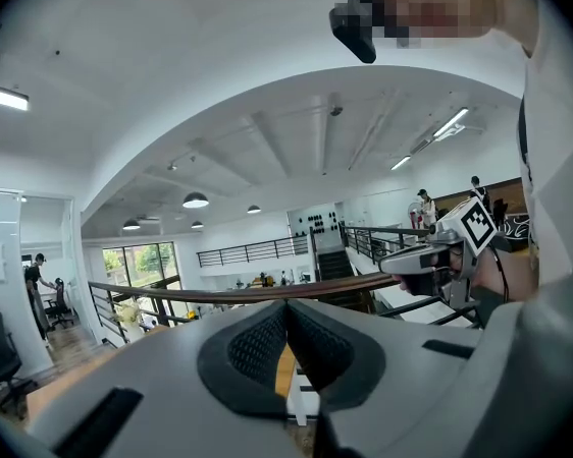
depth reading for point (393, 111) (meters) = 2.68
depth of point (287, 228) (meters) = 7.23
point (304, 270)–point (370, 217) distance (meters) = 3.94
